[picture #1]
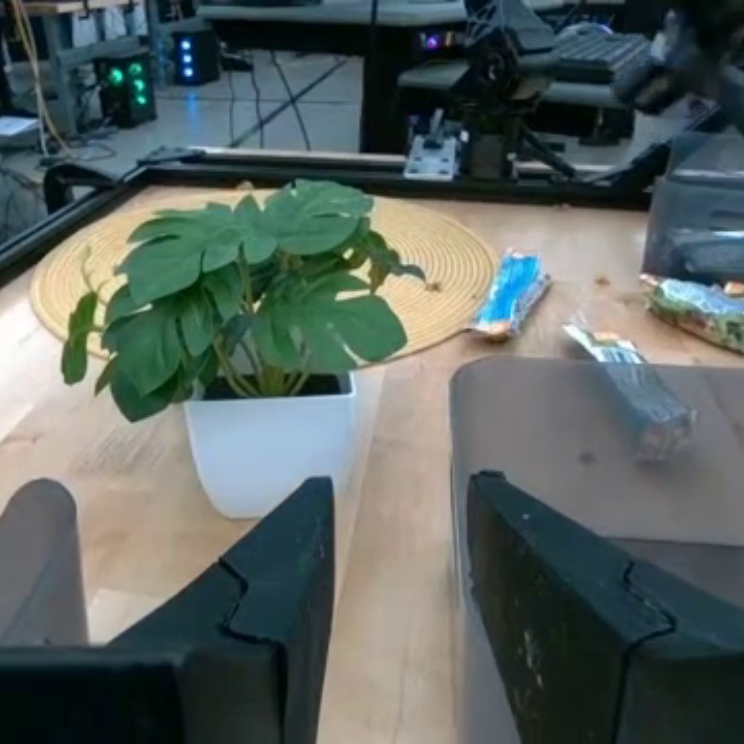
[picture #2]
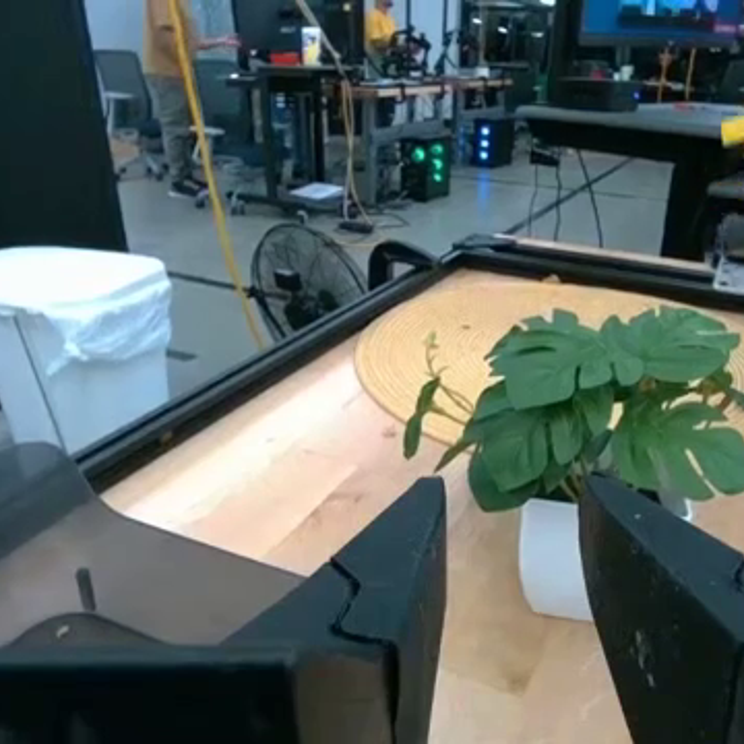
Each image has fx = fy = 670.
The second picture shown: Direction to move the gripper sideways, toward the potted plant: right.
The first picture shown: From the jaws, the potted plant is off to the left as seen in the photo.
